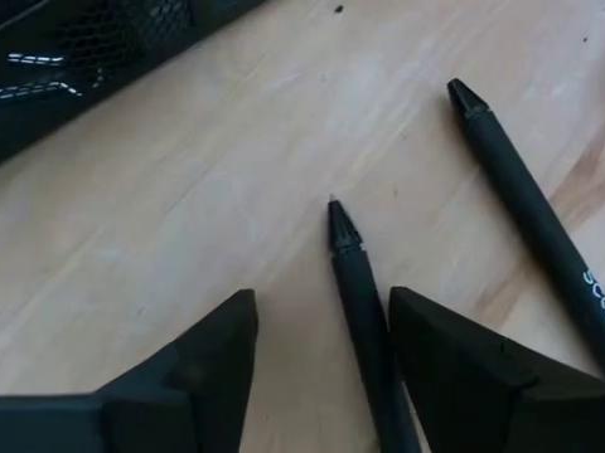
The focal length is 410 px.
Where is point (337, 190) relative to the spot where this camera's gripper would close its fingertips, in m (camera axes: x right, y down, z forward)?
(0.005, -0.030, 0.000)

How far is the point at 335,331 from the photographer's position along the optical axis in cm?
10.4

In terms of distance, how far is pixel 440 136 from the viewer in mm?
115

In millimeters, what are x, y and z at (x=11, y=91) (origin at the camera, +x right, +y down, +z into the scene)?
(-68, -32, 91)

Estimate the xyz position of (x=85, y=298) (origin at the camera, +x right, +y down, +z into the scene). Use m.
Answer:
(-0.055, 0.018, 0.099)

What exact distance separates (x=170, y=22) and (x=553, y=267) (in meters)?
0.12

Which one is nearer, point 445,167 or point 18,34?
point 18,34

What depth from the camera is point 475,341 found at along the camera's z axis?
0.07 m

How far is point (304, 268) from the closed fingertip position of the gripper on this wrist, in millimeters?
11

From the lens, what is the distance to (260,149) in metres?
0.11

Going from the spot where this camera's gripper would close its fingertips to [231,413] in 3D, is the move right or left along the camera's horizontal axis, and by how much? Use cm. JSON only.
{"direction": "left", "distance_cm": 1.8}

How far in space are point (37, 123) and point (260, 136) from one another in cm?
5.7

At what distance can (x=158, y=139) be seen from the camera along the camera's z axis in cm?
10.7

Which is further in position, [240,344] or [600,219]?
[600,219]

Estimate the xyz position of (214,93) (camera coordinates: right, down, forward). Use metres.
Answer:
(-0.024, -0.036, 0.110)

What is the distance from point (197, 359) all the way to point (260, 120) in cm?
6.8

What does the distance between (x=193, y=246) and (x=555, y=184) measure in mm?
100

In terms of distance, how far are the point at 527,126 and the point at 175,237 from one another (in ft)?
0.34

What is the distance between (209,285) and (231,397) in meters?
0.03

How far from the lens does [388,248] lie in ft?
0.36

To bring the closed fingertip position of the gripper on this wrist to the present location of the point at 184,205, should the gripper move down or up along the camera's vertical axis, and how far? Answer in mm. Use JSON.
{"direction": "up", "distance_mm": 25}

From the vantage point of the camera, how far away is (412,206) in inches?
4.38

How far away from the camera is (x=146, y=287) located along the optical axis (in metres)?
0.10

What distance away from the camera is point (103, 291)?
3.92 inches
